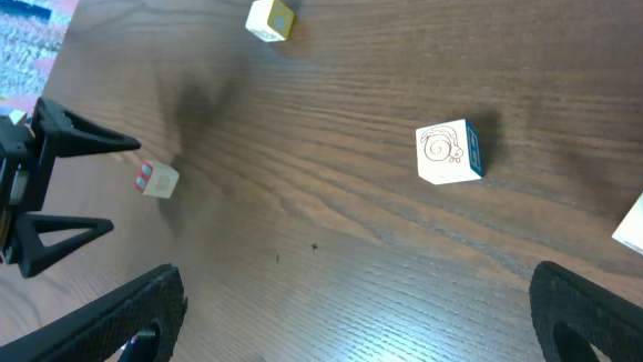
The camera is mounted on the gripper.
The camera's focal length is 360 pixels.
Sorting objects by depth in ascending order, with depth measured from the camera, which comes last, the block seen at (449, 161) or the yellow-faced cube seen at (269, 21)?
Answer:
the yellow-faced cube
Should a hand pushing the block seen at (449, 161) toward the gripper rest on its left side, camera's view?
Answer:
no
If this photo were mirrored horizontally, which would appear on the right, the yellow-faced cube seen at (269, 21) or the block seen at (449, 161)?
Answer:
the yellow-faced cube
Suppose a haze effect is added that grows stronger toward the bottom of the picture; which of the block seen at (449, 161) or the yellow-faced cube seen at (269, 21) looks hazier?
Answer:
the block
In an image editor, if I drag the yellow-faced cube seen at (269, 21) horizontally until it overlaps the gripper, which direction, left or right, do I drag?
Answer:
right
